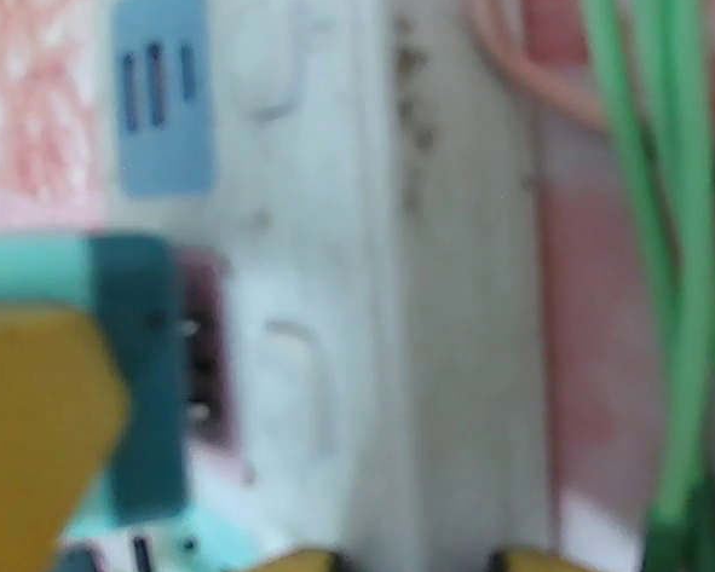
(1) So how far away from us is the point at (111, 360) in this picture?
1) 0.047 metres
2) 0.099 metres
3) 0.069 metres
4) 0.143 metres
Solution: 2
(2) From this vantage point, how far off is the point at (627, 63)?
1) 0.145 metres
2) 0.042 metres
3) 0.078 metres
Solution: 3
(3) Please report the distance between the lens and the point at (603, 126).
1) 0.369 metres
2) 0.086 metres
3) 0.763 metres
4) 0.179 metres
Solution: 2
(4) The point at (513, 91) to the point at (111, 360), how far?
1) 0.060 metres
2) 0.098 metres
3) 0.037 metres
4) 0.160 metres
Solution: 1
